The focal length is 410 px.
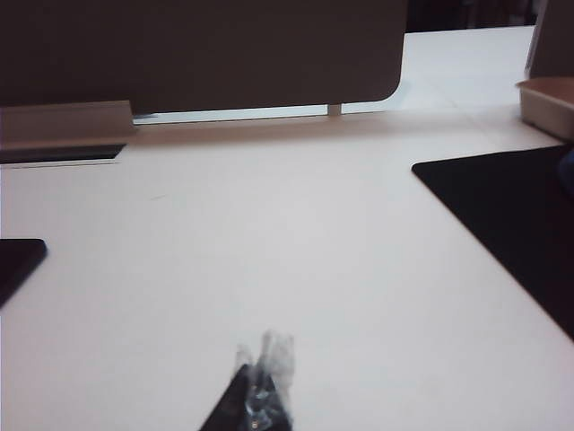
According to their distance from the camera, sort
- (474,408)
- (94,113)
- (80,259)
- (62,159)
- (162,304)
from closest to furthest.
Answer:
(474,408) → (162,304) → (80,259) → (62,159) → (94,113)

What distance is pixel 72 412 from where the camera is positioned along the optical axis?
0.802 ft

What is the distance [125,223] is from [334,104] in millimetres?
387

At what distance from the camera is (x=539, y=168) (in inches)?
18.70

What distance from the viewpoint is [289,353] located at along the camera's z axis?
0.901ft

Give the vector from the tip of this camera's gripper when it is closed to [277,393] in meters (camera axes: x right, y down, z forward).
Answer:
(0.000, 0.072, 0.154)

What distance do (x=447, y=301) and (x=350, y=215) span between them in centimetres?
13.7

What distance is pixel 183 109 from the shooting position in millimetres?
665

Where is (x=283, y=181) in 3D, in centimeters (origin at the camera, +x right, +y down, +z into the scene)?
(-1.0, -3.9, 48.8)

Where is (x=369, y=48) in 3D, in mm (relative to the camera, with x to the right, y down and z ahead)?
(115, -247, 612)

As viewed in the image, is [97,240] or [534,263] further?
[97,240]

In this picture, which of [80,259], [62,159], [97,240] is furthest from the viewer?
[62,159]

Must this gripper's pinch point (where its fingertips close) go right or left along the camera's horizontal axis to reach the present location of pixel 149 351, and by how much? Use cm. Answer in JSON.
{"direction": "left", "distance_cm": 8.9}

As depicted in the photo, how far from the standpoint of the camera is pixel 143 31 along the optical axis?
599mm

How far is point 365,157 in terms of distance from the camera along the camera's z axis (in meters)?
0.534

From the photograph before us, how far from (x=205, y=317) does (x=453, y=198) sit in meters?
0.281

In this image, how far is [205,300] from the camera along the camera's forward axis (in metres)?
0.322

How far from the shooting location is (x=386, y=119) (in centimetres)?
65.0

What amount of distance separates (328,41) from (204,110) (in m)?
0.224

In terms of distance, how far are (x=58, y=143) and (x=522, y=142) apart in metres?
0.680

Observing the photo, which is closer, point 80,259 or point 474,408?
point 474,408

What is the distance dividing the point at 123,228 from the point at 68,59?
36.2cm

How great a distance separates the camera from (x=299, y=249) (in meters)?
0.372

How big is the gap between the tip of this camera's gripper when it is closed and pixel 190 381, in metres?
0.186

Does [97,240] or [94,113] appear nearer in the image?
[97,240]

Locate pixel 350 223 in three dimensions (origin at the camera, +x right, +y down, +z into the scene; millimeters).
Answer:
(58, 9, 404)

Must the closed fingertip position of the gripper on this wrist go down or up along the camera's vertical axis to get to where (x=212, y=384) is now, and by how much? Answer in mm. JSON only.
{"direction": "down", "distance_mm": 70}
